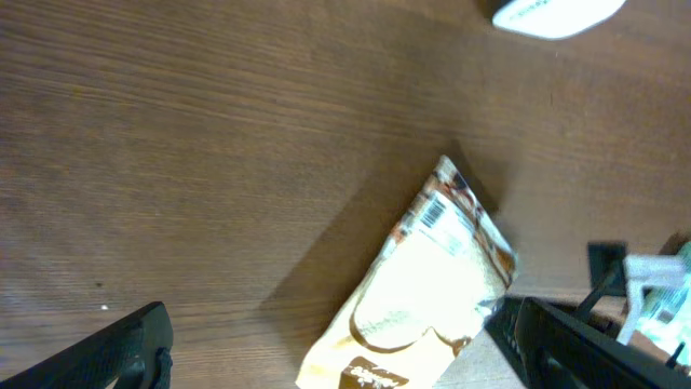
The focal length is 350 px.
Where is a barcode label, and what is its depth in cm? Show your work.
Pixel: (435, 210)
Opposite edges: (425, 224), (440, 201)
Apparent size = sqrt((440 - 425)**2 + (224 - 201)**2) = 27 px
True size ~ 2.3 cm
Depth = focal length * true size / apparent size = 350 * 2.3 / 27 = 29.8 cm
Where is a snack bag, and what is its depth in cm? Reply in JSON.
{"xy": [418, 308], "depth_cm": 29.6}
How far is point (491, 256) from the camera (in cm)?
31.0
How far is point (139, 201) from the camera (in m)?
0.240
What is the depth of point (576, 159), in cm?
36.3
